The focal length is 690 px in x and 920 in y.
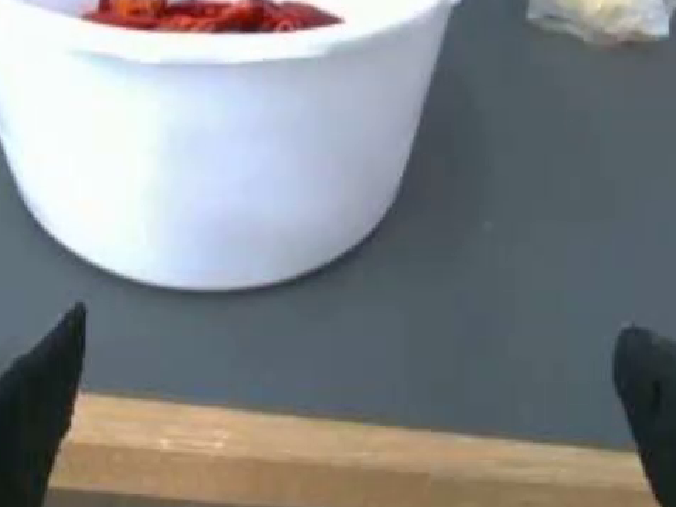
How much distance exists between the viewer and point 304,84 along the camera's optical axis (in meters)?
0.239

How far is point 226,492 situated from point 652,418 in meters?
0.169

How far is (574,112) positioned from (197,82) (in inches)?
10.33

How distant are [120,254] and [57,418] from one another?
17.4 cm

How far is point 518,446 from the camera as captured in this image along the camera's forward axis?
0.850 ft

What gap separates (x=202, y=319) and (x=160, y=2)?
0.166 meters

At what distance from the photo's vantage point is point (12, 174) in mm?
323

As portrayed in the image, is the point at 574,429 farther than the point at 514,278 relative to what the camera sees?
No

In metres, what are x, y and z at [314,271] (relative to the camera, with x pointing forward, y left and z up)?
(0.304, 0.011, -0.006)

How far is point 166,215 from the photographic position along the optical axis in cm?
26.4

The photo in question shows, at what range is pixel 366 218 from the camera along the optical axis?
309 millimetres

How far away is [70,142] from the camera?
0.254 m

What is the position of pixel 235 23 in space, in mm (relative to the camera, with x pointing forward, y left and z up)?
(371, 55, 90)

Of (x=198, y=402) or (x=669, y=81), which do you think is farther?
(x=669, y=81)

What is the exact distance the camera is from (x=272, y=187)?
26.2 centimetres

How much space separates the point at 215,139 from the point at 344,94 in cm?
4.7

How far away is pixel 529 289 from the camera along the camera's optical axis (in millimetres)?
314

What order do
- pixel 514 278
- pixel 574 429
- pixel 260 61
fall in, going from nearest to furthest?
pixel 260 61 → pixel 574 429 → pixel 514 278

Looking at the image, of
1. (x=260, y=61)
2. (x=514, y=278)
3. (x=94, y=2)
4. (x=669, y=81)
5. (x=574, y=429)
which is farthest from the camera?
(x=669, y=81)

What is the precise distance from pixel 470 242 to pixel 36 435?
0.251 metres

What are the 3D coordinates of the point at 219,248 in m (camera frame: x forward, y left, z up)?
(0.275, 0.048, 0.001)

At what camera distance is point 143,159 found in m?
0.249
